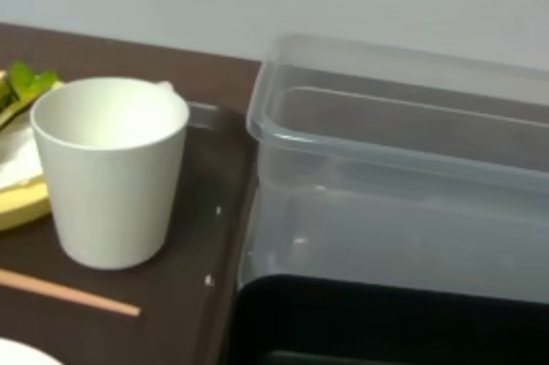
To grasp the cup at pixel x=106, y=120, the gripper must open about 64 millimeters.
